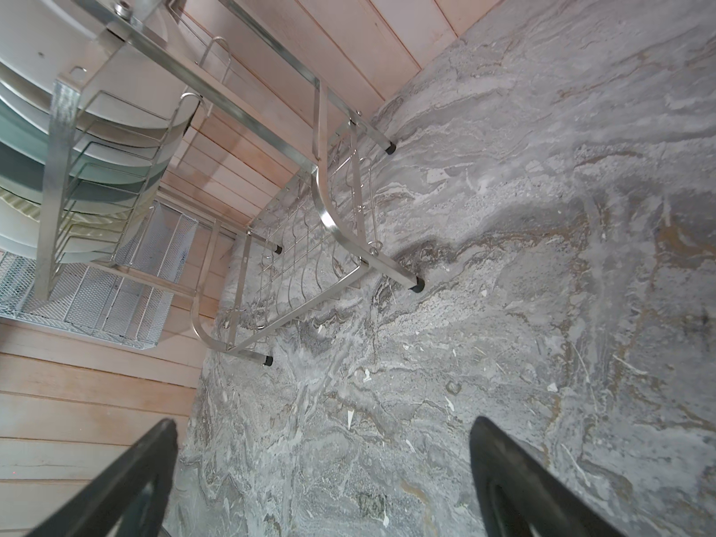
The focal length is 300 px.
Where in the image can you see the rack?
(332, 209)

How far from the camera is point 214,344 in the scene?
1.481 ft

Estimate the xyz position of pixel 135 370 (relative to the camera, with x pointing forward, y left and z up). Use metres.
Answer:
(0.691, 0.556, -0.240)

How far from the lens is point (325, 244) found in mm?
521

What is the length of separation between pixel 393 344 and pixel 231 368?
1.395 ft

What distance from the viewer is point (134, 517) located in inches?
2.78

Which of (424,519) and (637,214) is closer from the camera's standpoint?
(637,214)

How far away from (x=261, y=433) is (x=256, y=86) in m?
0.585

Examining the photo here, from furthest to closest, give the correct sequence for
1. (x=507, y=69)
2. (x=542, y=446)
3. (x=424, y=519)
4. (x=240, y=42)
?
(x=240, y=42) > (x=507, y=69) > (x=424, y=519) > (x=542, y=446)

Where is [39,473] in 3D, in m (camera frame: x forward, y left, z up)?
(0.534, 0.642, -0.390)

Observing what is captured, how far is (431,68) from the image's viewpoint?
479 mm

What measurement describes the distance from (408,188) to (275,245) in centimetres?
32.7

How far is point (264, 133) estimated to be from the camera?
0.251 meters

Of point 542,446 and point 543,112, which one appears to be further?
point 543,112

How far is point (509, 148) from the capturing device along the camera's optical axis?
0.330 meters

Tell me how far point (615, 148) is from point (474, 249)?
12.5 cm

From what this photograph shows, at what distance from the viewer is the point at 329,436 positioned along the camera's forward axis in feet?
1.192

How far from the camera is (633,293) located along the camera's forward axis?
22.4 centimetres
